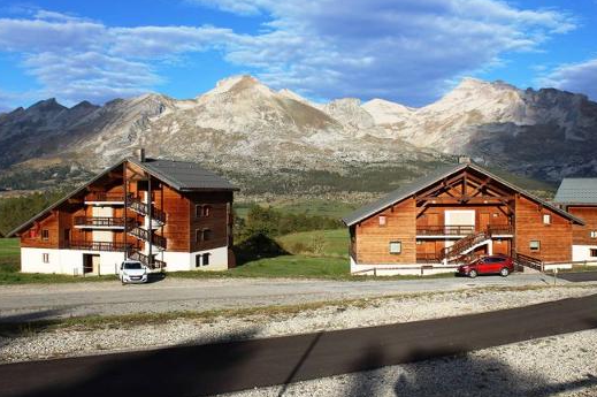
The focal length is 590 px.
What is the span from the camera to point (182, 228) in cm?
5230

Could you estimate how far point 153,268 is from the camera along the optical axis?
5237 cm

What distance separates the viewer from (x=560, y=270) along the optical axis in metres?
50.0

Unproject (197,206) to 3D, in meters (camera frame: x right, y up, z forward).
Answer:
(-9.26, -0.73, 53.71)

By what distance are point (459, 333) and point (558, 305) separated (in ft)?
29.9

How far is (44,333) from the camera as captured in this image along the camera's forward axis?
80.9ft

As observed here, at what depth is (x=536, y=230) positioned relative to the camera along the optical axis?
51866 mm

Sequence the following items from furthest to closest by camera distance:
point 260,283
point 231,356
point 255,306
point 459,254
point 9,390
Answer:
point 459,254, point 260,283, point 255,306, point 231,356, point 9,390

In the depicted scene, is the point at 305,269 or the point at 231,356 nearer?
the point at 231,356

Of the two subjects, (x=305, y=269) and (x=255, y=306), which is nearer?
(x=255, y=306)

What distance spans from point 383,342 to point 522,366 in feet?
17.8

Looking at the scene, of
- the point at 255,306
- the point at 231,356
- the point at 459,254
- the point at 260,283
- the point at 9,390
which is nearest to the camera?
the point at 9,390

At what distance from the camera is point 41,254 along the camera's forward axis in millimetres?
57167

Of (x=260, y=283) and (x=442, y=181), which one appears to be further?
(x=442, y=181)

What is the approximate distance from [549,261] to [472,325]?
95.8 ft

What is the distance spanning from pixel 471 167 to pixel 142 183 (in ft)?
98.3

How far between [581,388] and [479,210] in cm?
3637

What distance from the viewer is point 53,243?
56.7 meters

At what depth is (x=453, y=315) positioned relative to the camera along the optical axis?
28514 millimetres

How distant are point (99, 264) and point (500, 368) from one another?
43852 millimetres

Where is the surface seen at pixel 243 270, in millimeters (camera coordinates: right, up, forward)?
(-5073, -6660, 54031)

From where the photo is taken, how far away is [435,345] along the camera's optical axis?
74.2ft

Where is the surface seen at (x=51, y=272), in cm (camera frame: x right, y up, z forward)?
(-2372, -706, 5662)
